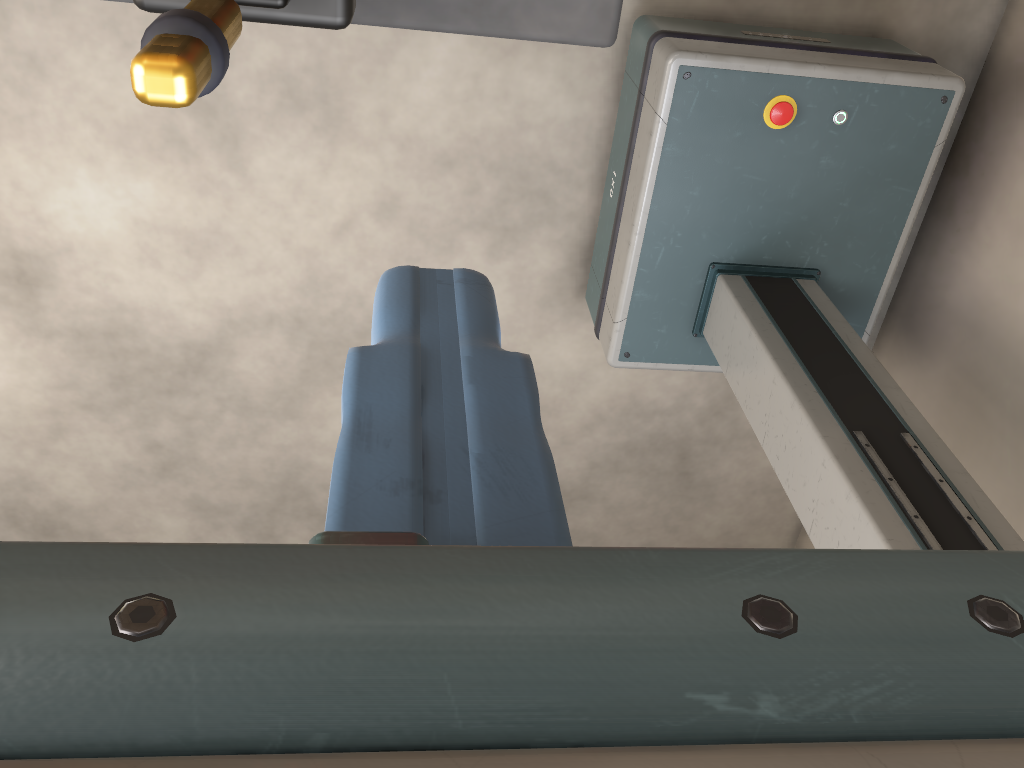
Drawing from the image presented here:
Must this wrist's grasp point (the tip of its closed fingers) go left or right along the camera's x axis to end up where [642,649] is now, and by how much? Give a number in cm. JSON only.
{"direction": "right", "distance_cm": 2.5}

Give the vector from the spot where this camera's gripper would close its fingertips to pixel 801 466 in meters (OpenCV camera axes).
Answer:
(0.362, 0.111, 0.901)

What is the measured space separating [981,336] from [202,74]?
1437 mm

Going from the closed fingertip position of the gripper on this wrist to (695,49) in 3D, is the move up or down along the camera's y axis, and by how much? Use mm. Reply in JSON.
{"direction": "up", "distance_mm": 443}

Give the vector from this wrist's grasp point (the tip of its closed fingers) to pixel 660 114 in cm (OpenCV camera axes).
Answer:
(22.2, -36.4, 107.6)

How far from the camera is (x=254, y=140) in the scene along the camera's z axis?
57.63 inches

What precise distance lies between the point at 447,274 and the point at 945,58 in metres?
1.616

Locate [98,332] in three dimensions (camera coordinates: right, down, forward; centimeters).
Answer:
(-76.2, -9.5, 163.5)

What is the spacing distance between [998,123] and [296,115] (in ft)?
3.781

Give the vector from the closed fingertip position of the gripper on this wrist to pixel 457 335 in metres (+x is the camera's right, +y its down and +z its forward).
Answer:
(0.006, 0.005, -0.026)

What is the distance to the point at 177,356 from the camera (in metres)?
1.678

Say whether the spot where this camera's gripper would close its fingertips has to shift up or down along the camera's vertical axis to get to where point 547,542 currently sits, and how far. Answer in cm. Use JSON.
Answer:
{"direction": "down", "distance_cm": 3.0}

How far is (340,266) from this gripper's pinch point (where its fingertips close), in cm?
148.6

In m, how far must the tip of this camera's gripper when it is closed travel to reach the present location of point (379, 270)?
1.484

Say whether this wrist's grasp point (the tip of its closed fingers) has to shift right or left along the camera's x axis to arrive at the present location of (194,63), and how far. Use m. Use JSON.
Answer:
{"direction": "left", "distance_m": 0.115}

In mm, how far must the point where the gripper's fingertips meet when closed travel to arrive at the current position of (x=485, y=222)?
1446

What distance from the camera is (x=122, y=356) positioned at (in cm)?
166.8

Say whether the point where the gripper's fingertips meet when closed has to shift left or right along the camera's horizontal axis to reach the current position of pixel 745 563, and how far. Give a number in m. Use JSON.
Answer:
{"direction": "right", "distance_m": 0.036}

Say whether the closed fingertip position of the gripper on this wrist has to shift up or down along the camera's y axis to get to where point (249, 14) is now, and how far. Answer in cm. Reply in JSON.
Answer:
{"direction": "up", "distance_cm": 20.8}

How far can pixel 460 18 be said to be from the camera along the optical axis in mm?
603
